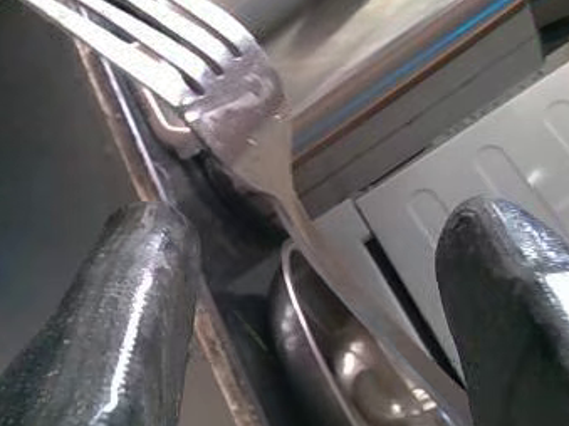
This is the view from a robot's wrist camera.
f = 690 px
- the surface at x=380, y=235 / the surface at x=146, y=406 distance: 24.6 inches
- the surface at x=541, y=274 / the surface at x=517, y=373 distance: 0.4 inches
- the surface at x=445, y=255 / the surface at x=217, y=341 distance: 8.5 inches
- measured depth of the surface at x=517, y=373: 2.9 inches
- the surface at x=319, y=71 depth: 16.6 inches
- the surface at x=217, y=341 camera range: 11.9 inches
- viewer distance to the surface at x=146, y=406: 2.5 inches
